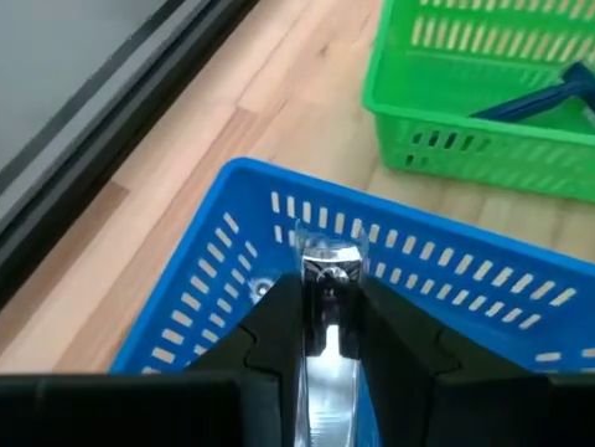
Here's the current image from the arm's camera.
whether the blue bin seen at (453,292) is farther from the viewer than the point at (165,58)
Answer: No
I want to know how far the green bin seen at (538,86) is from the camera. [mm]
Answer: 231 mm
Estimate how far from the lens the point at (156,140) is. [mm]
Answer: 236 mm
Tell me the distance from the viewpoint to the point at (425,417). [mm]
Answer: 60 mm
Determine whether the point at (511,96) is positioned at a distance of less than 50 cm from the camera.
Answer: Yes
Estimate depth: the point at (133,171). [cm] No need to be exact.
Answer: 23 cm
